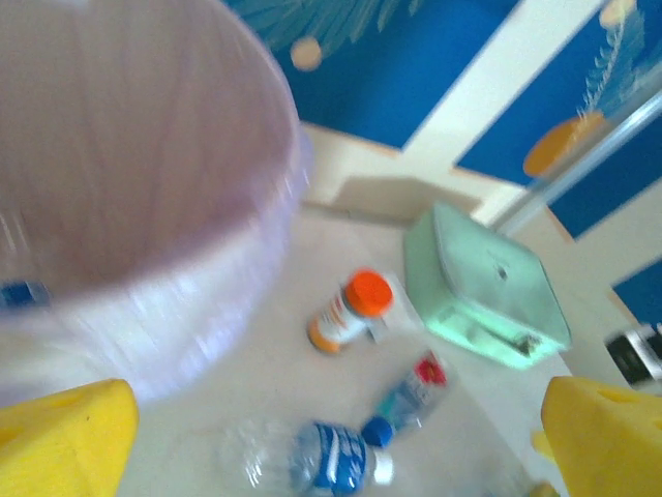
If the blue cap at 378,430 were mistakenly moved to exactly where the bottle at 272,458 is, would it shift to the right or left? left
Hand placement for shoving the bottle at 272,458 away from the gripper: left or right side of it, from the camera's view? right
